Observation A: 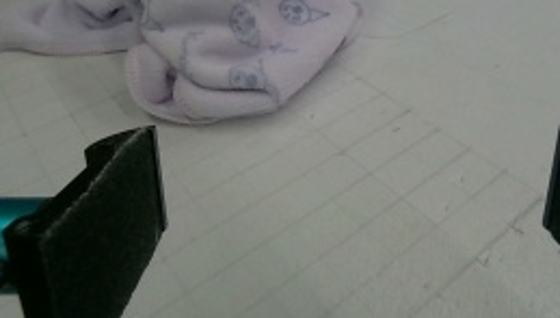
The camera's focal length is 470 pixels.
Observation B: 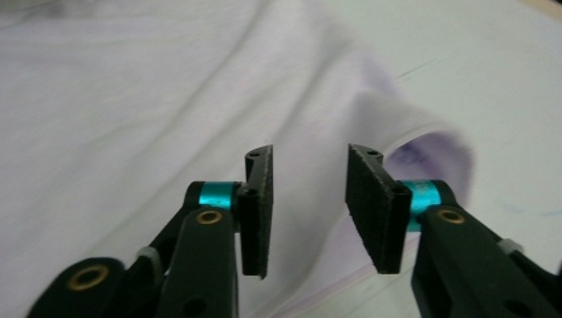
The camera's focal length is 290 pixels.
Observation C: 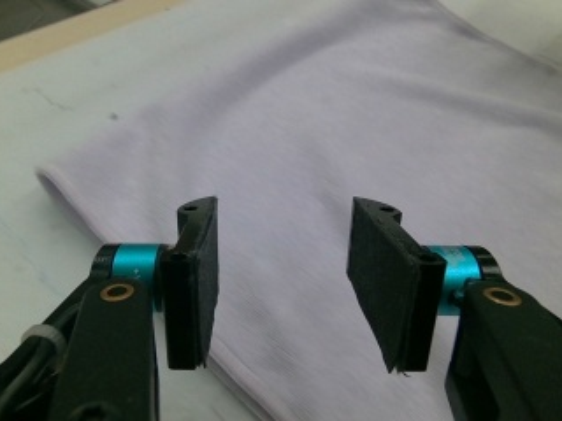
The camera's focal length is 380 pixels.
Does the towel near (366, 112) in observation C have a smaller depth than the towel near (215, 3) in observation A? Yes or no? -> No.
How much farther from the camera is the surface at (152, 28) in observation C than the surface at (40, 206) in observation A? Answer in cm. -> 24.0 cm.
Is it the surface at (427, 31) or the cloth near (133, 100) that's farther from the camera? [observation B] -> The surface at (427, 31).
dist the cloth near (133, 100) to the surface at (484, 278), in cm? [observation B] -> Approximately 22.7 cm.
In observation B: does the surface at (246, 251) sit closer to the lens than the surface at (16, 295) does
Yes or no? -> Yes.
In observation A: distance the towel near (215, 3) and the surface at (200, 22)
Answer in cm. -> Approximately 1.3 cm.
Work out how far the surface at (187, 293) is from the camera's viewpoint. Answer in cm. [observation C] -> Approximately 7.3 cm.
